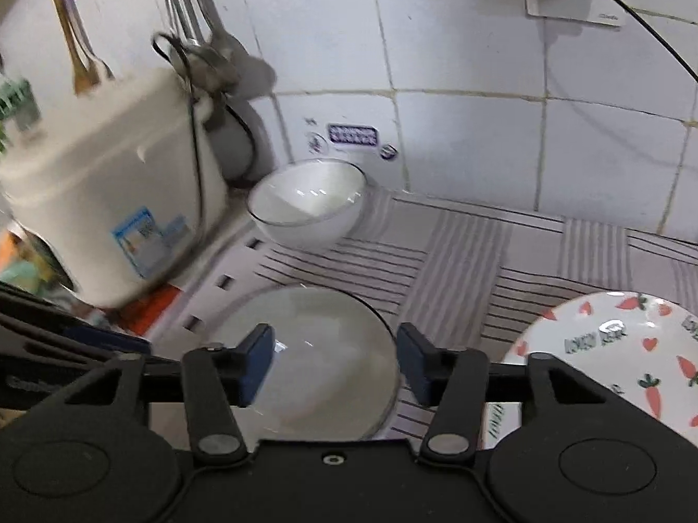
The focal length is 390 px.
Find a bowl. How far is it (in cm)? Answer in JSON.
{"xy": [308, 205], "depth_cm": 43.4}
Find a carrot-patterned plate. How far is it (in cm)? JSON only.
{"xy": [640, 345], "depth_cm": 20.3}
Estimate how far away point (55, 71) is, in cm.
61.7
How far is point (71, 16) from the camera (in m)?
0.464
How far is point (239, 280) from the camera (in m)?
0.386
